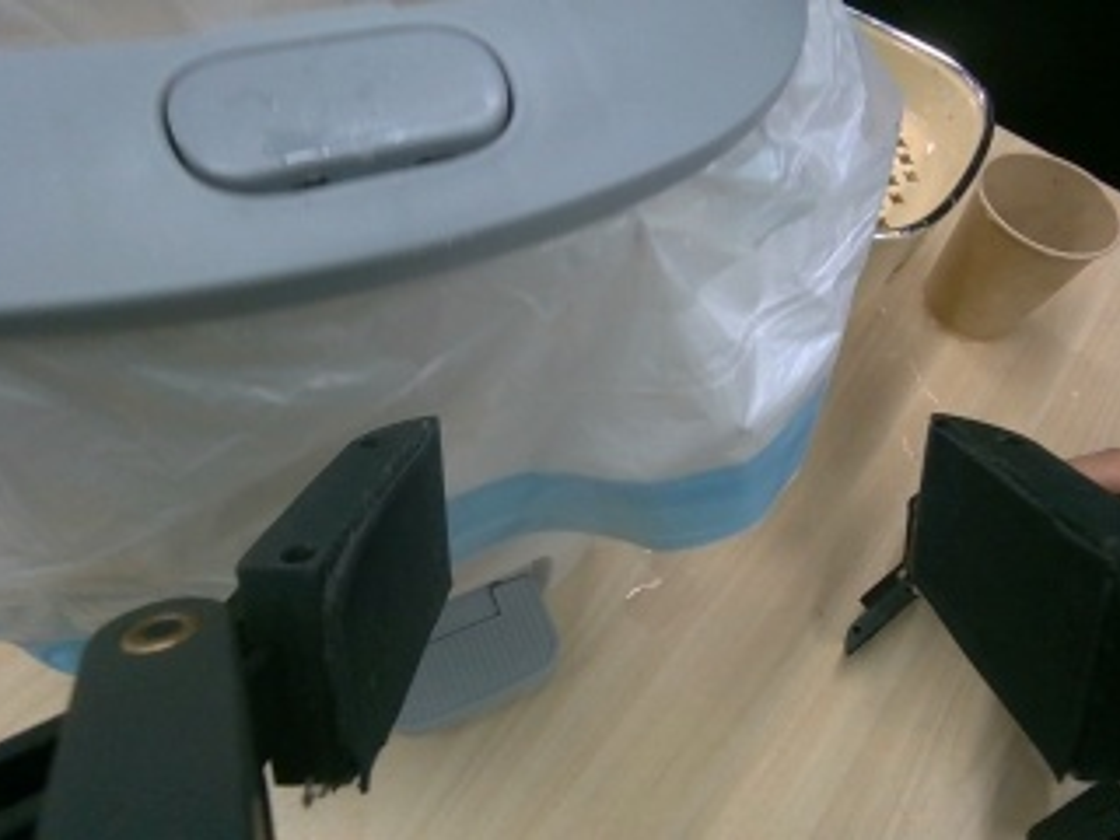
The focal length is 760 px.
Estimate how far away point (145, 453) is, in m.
0.101
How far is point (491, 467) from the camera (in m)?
0.147
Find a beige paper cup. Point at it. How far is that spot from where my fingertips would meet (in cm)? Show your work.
Where the fingertips would meet: at (678, 463), depth ~ 11.2 cm
Beige paper cup: at (1037, 218), depth ~ 40.2 cm
Forward = object depth - fingertip depth = 40.2 - 11.2 = 29.0 cm
Right of the fingertips ~ 22.0 cm
Down from the fingertips ~ -11.3 cm
Total distance = sqrt(forward**2 + right**2 + down**2) = sqrt(29.0**2 + 22.0**2 + (-11.3)**2) = 38.1 cm
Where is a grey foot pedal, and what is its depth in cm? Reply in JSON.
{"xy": [491, 645], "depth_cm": 27.5}
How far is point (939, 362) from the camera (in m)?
0.410
